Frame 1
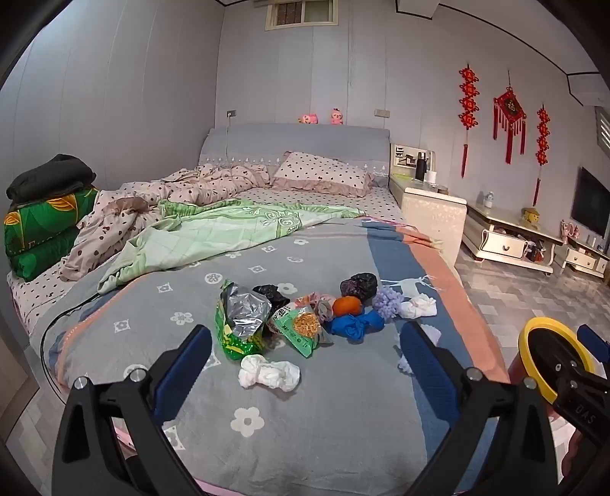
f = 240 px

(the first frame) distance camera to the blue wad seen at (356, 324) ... 38cm
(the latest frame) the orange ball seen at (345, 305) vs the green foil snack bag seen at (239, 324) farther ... The orange ball
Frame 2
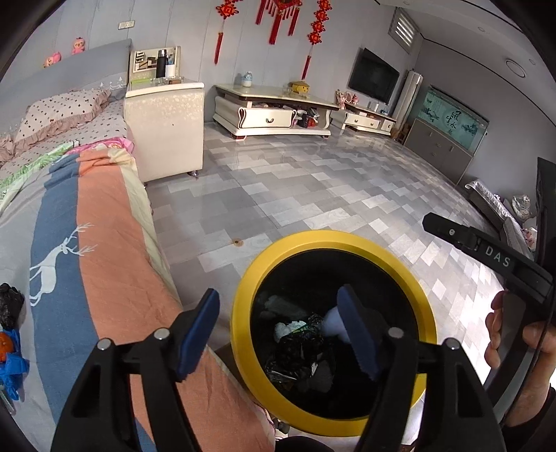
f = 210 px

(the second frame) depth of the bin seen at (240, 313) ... 20cm
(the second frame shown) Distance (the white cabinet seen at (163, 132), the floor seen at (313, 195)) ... 100cm
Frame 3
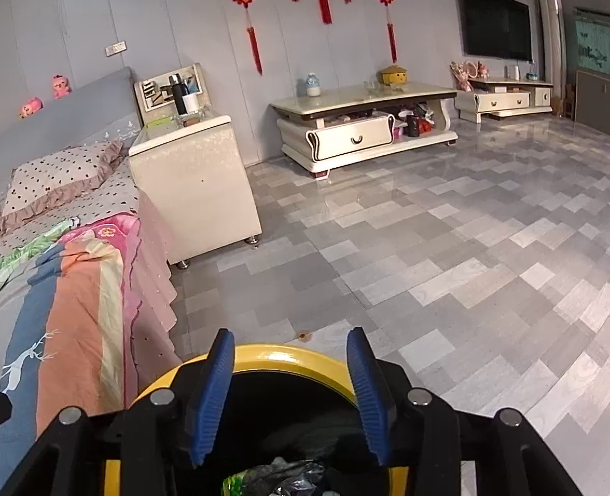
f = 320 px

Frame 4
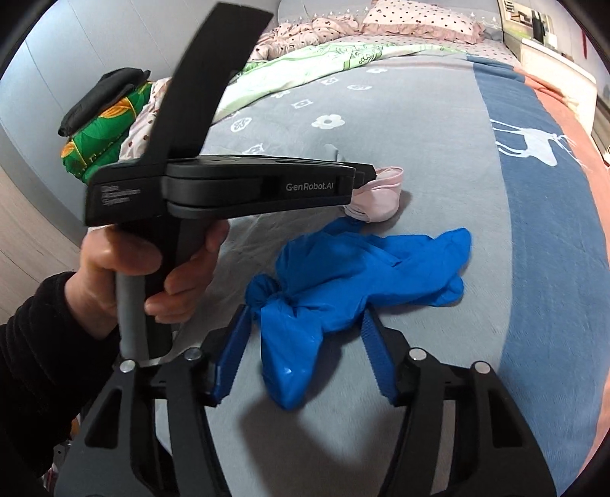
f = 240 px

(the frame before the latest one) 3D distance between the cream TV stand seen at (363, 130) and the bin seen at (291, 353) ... 189cm
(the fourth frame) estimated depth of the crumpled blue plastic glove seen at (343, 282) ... 12cm
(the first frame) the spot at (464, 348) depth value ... 33cm
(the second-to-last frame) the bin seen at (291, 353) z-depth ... 29cm
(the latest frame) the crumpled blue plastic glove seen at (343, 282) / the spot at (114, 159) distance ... 114cm
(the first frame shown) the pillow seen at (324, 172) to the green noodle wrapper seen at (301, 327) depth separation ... 138cm
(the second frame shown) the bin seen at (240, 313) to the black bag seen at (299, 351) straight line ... 21cm
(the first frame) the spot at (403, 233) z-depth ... 78cm
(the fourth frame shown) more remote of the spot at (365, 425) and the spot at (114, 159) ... The spot at (114, 159)
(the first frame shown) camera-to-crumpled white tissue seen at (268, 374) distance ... 27cm
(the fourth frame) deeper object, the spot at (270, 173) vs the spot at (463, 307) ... The spot at (463, 307)
